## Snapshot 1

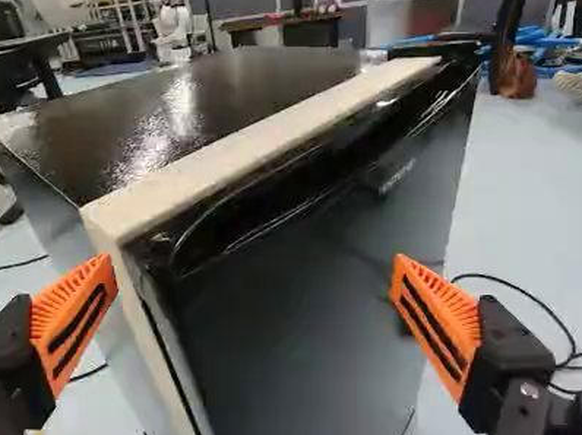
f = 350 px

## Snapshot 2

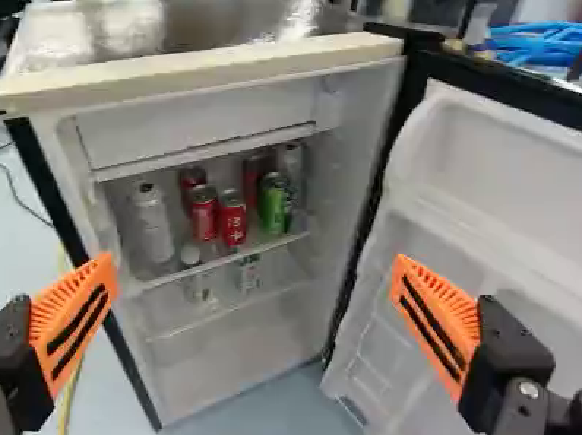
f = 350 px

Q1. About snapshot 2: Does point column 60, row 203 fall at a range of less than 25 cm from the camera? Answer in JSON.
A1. {"answer": false}

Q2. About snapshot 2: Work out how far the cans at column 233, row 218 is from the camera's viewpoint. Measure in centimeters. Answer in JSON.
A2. {"answer_cm": 63.5}

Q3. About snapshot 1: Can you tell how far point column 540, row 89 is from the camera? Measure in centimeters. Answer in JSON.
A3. {"answer_cm": 269.6}

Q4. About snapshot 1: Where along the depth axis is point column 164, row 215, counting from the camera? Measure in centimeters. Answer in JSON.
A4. {"answer_cm": 18.5}

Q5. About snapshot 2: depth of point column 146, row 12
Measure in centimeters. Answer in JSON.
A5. {"answer_cm": 46.4}

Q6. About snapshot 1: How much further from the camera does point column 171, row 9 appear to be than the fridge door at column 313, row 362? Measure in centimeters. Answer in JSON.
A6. {"answer_cm": 208.9}

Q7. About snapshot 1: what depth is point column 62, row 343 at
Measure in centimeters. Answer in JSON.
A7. {"answer_cm": 12.7}

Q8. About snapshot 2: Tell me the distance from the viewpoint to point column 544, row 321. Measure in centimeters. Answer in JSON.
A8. {"answer_cm": 40.7}

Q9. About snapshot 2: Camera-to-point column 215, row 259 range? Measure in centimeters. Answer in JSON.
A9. {"answer_cm": 67.5}

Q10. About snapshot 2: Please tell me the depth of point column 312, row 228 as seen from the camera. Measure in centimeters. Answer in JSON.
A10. {"answer_cm": 74.1}

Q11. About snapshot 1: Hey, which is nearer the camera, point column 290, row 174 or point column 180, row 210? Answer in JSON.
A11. {"answer": "point column 180, row 210"}

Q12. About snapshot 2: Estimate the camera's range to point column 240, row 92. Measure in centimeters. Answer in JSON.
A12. {"answer_cm": 44.9}

